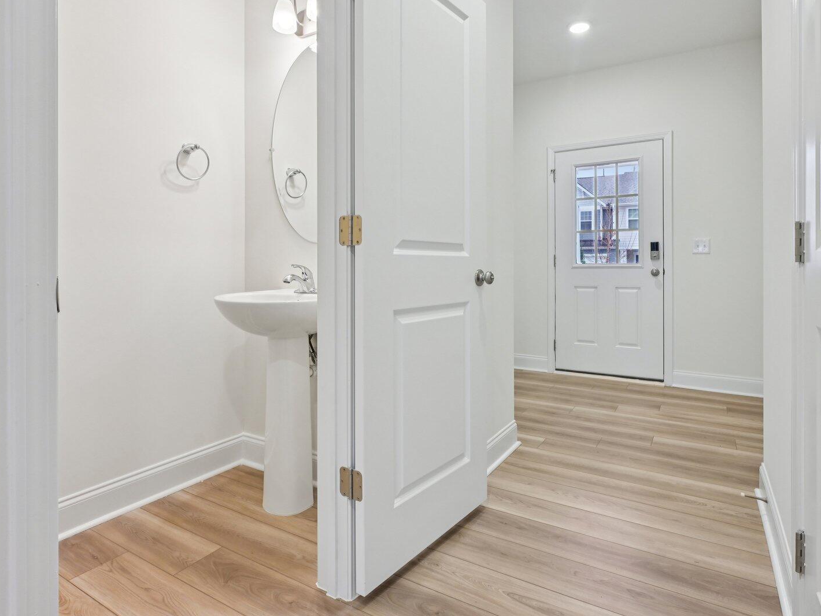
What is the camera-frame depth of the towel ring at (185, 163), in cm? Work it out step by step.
Edge pixels: (192, 143), (192, 182)
True size across the line of sight ≈ 17.3 cm
Size in the image = 182 − 143 = 39 px
Focal length ≈ 460 px
Depth = focal length × true size / size in the image = 460 × 17.3 / 39 = 204.1 cm
